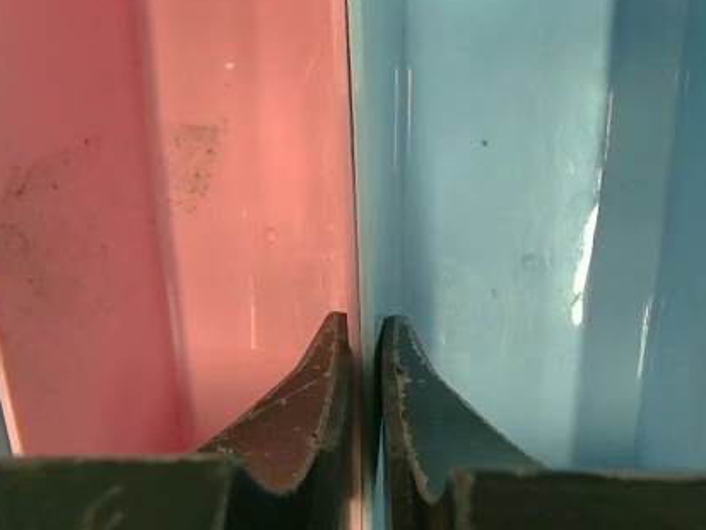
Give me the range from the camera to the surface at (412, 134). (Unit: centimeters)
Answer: 17.7 cm
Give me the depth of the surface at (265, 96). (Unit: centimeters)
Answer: 18.0 cm
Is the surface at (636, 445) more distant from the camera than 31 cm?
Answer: no
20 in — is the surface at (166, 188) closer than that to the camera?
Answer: yes
